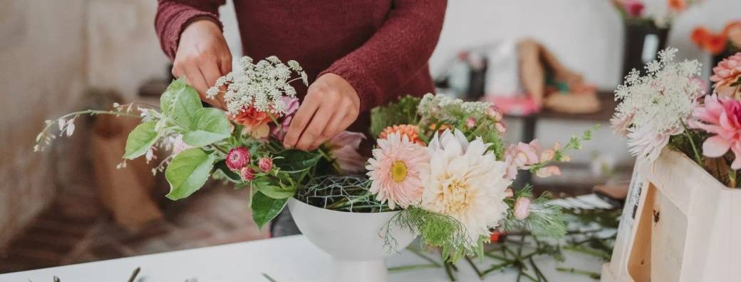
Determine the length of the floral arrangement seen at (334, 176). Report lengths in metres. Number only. 0.68
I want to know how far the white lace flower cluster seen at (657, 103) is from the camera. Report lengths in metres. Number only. 1.31
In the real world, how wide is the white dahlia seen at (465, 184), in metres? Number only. 0.15
